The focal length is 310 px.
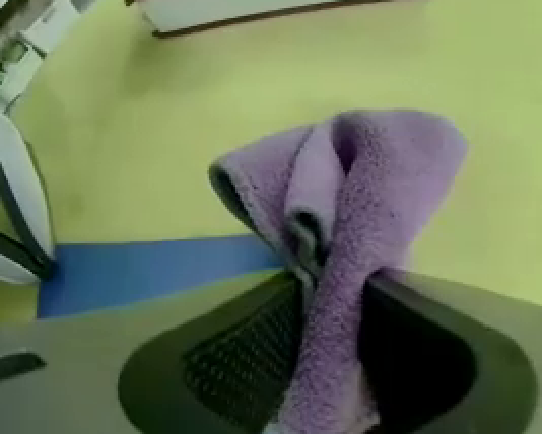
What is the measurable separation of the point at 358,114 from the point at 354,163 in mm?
20

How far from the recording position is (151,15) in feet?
0.659

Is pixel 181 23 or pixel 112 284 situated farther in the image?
pixel 181 23

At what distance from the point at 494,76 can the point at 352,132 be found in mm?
113

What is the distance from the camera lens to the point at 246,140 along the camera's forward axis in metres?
0.176

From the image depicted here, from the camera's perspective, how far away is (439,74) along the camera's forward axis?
0.147 meters

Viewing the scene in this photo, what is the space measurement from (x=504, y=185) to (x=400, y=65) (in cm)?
9.3

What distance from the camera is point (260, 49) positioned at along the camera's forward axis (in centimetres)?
19.1

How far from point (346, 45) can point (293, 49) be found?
37mm

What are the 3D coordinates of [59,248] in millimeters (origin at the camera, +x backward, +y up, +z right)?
(-203, -28, -143)

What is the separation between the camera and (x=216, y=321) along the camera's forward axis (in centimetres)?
8.1

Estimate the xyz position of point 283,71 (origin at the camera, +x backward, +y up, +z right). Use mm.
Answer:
(-181, 92, 6)

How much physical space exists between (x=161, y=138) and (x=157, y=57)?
0.079 m

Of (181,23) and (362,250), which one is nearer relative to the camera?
(362,250)

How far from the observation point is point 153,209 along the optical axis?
0.608 feet

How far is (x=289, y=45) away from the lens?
0.605 feet

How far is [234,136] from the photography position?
0.179m

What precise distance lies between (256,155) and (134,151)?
123 mm

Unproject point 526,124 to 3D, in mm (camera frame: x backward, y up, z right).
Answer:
(-125, 42, 139)

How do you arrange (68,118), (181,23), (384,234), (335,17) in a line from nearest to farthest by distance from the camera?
1. (384,234)
2. (335,17)
3. (181,23)
4. (68,118)

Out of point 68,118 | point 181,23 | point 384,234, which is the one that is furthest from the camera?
point 68,118

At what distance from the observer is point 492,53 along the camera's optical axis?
137mm

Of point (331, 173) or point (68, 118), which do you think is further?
point (68, 118)
